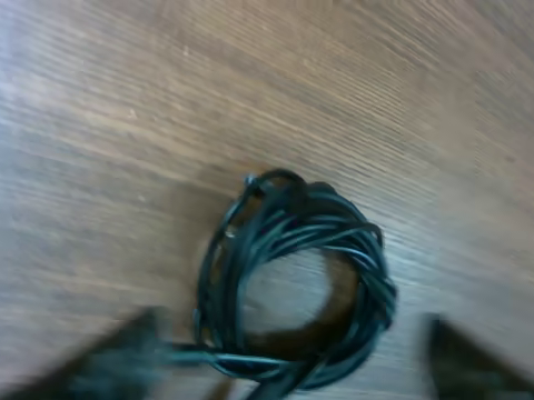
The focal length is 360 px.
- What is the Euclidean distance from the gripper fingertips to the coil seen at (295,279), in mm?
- 78 millimeters
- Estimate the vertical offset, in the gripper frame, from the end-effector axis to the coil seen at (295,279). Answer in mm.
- 38 millimeters down
